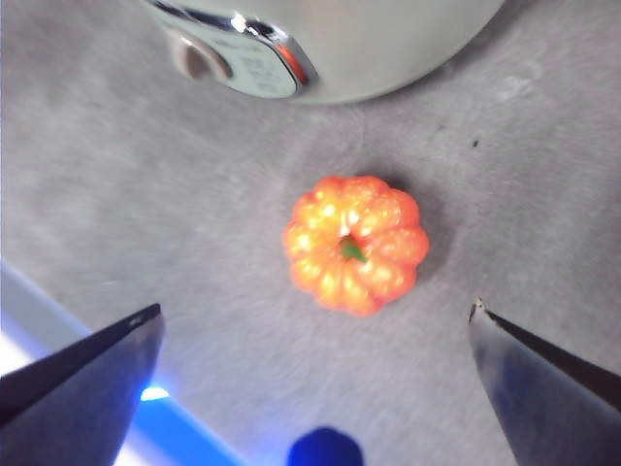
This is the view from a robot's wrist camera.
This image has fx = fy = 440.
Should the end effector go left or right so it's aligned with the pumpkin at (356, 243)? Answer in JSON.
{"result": "right"}

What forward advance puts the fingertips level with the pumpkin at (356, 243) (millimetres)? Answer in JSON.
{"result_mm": 115}

